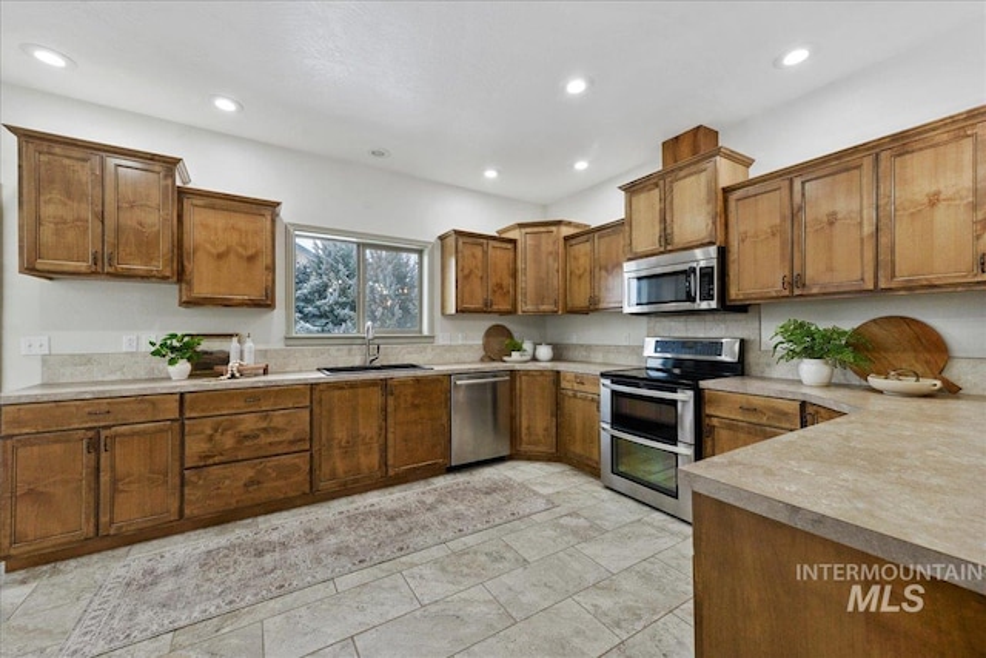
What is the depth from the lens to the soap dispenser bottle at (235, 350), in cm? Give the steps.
Edge pixels: (234, 334), (235, 362)
Actual size parallel to the image plane ≈ 22.3 cm
Size in the image = √((235 - 234)² + (362 - 334)²) = 28 px
Focal length ≈ 400 px
Distance = focal length · actual size / size in the image = 400 · 22.3 / 28 = 318.6 cm
